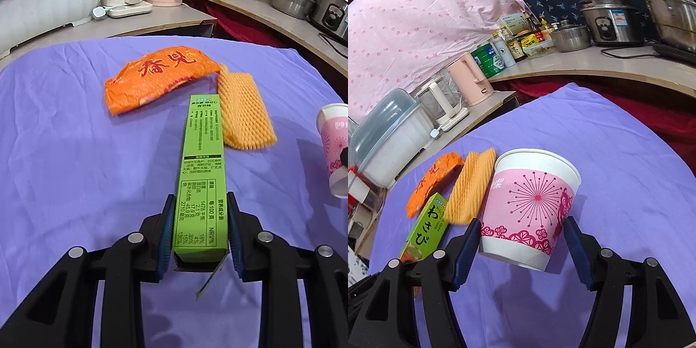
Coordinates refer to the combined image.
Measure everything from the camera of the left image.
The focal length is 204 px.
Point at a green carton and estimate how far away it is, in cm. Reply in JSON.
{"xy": [202, 176], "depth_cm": 12.5}
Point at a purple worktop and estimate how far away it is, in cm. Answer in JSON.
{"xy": [34, 163], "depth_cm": 14.9}
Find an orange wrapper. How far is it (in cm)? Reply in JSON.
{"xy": [159, 77], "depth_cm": 20.4}
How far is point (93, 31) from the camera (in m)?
0.396
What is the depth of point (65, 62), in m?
0.249
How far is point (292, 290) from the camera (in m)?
0.046
